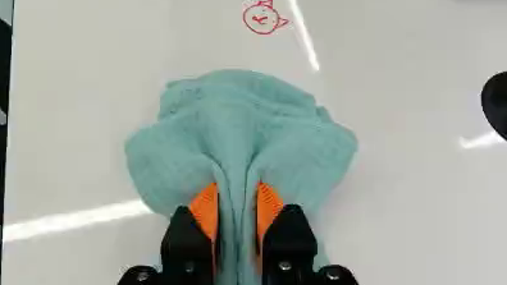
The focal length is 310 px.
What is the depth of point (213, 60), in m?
0.323
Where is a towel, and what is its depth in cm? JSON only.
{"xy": [234, 128], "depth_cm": 20.5}
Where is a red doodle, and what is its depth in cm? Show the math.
Location: (263, 19)
Endpoints: (247, 27), (276, 10)
Apparent size = √((276 - 247)² + (27 - 10)²) = 34 px
True size ≈ 3.9 cm
Distance from the camera = focal length × true size / apparent size = 310 × 3.9 / 34 = 35.6 cm
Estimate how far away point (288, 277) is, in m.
0.122
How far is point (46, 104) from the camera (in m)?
0.306
